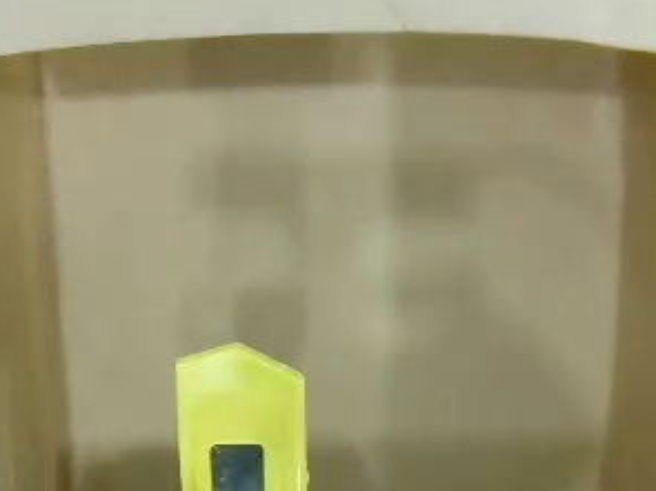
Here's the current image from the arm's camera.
1. how far away is the utility knife near <241, 485> from the camera in this shot
No need to be exact.
Estimated at 12cm.
2. Guess how far the point at <323, 263> is from the lens. No need to be exact.
The point at <323, 263> sits about 24cm away.
3. Depth reading at the point at <67, 96>? No need to be exact.
Estimated at 23cm.
4. Quick one: depth of the point at <561, 101>? No need to be exact.
24cm.
5. How far is the point at <574, 456> from where the picture was taken? No need to be exact.
The depth is 26cm.
6. Checking: how far is the point at <470, 212> from my camera right now? No need to be exact.
Approximately 24cm.
